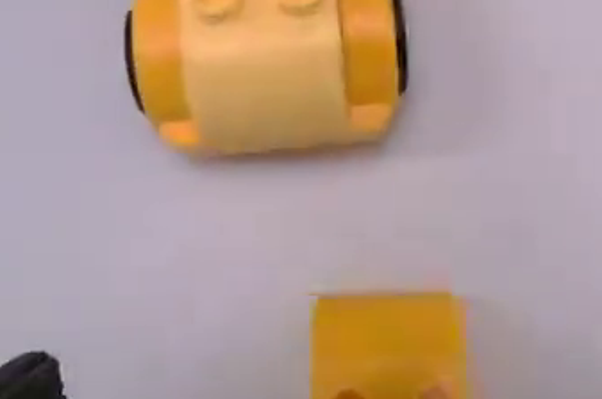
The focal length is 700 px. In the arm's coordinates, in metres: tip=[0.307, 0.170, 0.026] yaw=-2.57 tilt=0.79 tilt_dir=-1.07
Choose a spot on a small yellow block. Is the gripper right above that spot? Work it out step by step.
Small yellow block: pixel (391, 348)
Going straight down, the gripper lands at: (389, 385)
Gap right in the image ≈ 0.001 m
Gap up in the image ≈ 0.008 m
Image right, in the arm's axes = (cos(yaw), sin(yaw)) = (cos(-2.57), sin(-2.57)) = (-0.841, -0.541)
Image up, in the arm's axes = (-sin(yaw), cos(yaw)) = (0.541, -0.841)
Move = gap right × image right + gap up × image up = 0.001 × (-0.841, -0.541) + 0.008 × (0.541, -0.841) = (0.003, -0.007) m
Goal = tip + move = (0.307, 0.170) + (0.003, -0.007) = (0.310, 0.163) m
Length of the move = √(0.003² + (-0.007)²) = 0.008 m
Lined up (within 0.02 m)? 0.008 < 0.02, so yes
